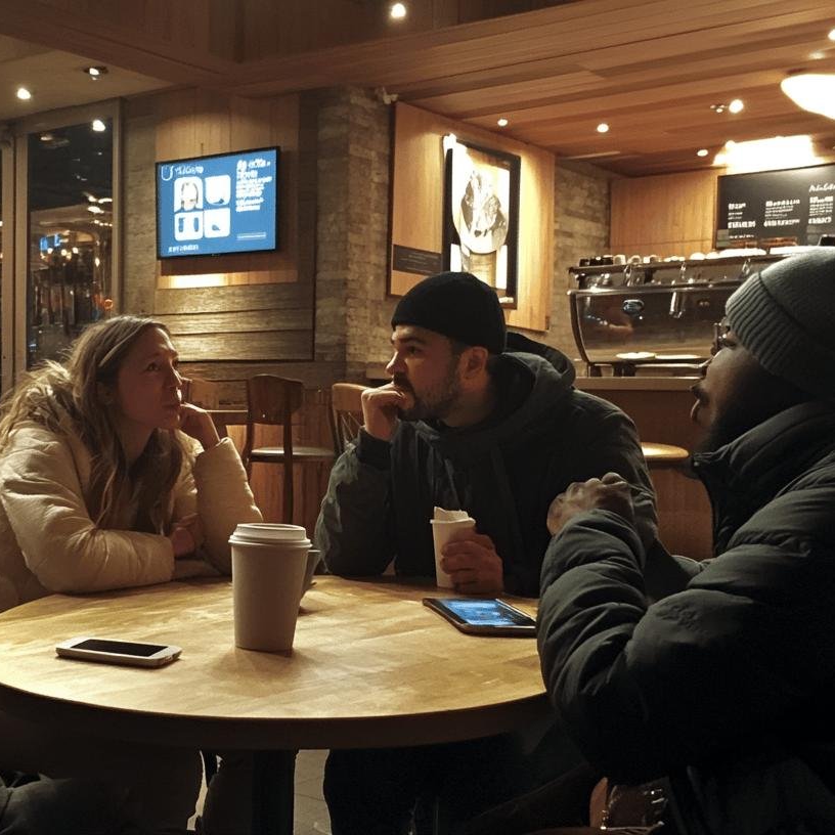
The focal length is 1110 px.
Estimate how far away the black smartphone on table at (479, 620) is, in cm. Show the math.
Endpoints: (422, 601), (536, 634)
Physical size ~ 19.3 cm
Apparent size = sqrt((536 - 422)**2 + (634 - 601)**2) = 119 px
Distance from the camera = focal length * physical size / apparent size = 1110 * 19.3 / 119 = 180.0 cm
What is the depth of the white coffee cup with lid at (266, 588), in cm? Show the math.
Endpoints: (271, 523), (278, 654)
Physical size ~ 18.4 cm
Apparent size = sqrt((278 - 271)**2 + (654 - 523)**2) = 131 px
Distance from the camera = focal length * physical size / apparent size = 1110 * 18.4 / 131 = 155.9 cm
